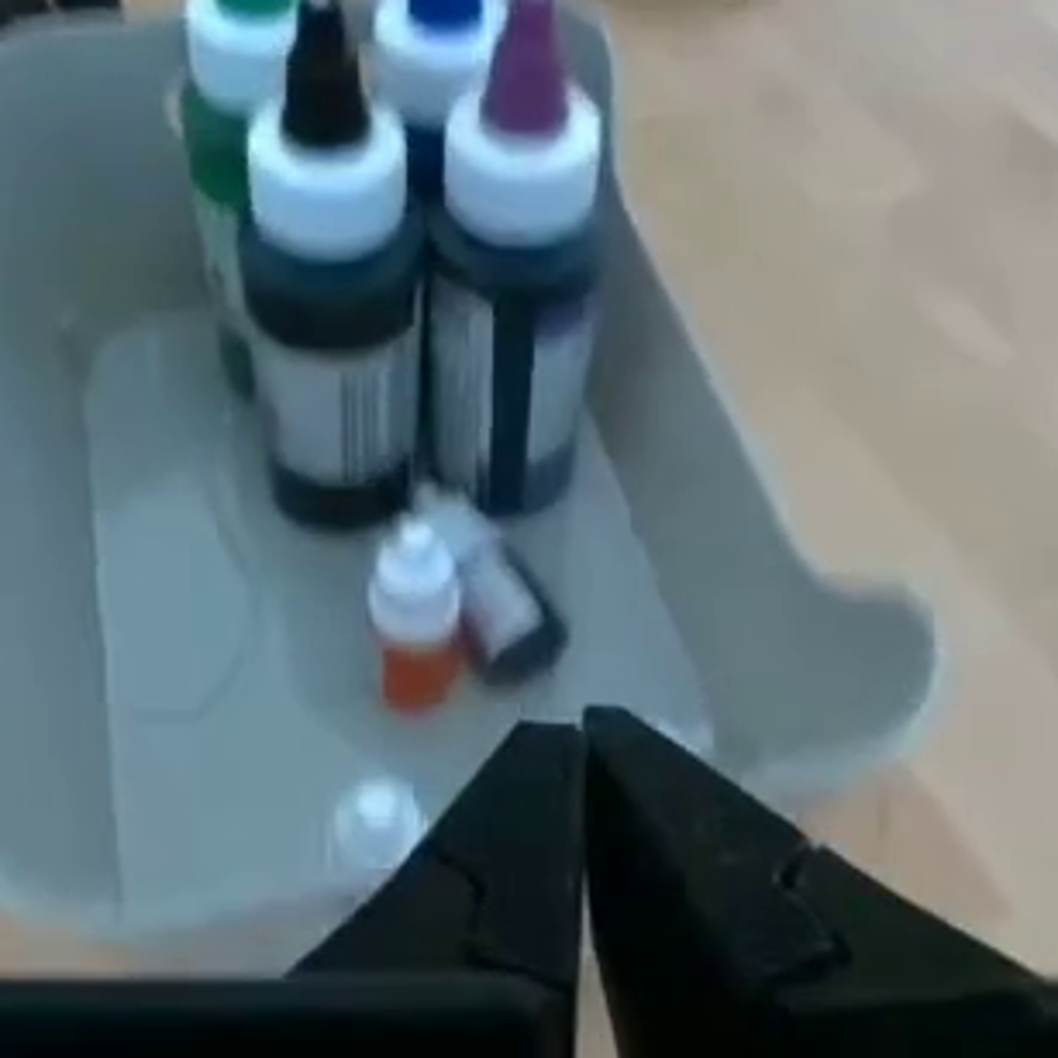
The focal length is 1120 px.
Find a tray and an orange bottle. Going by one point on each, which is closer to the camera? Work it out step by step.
Tray: pixel (163, 728), depth ≈ 23.2 cm
Orange bottle: pixel (415, 601), depth ≈ 20.8 cm
Depths: 20.8 < 23.2
Closer to the camera: orange bottle
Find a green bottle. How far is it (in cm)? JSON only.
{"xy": [239, 5], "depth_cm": 20.0}
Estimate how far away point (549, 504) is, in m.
0.263
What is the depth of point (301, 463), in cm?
23.1
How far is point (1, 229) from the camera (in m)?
0.233
